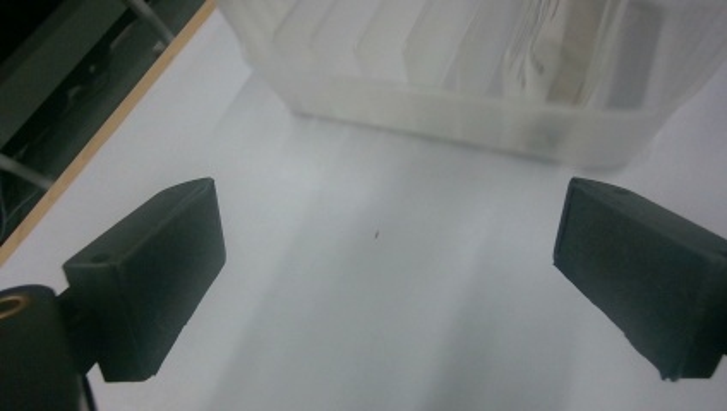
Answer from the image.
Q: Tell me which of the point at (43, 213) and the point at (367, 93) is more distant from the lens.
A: the point at (43, 213)
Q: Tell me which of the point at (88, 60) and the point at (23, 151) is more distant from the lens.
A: the point at (88, 60)
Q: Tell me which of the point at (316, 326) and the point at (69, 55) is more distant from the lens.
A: the point at (69, 55)
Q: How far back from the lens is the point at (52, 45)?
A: 1.24 m
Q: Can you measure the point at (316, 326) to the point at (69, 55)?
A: 1.61 m
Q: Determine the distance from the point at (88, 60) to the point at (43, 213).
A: 1.76 m
